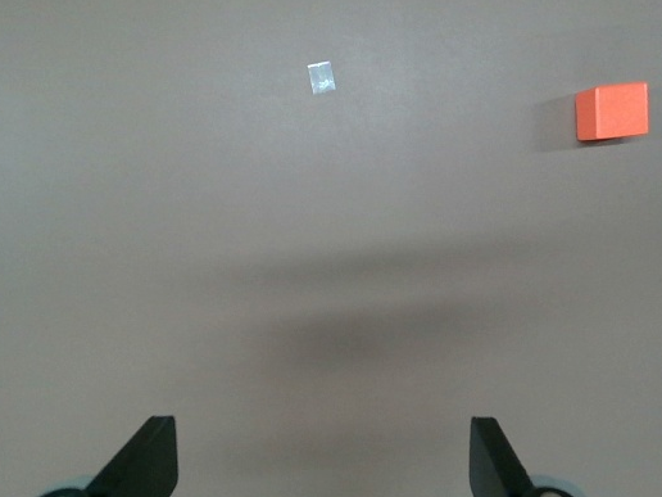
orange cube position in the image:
column 610, row 113
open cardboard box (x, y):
Not in this picture
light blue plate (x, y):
Not in this picture
